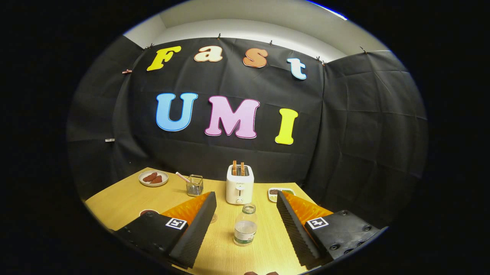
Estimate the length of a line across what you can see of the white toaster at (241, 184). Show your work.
True span ~ 11.3 cm
Opposite edges: (226, 184), (253, 185)
Span in pixels = sqrt((253 - 226)**2 + (185 - 184)**2) = 27 px
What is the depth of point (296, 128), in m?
0.889
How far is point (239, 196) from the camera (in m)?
0.497
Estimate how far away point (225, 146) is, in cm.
80.3
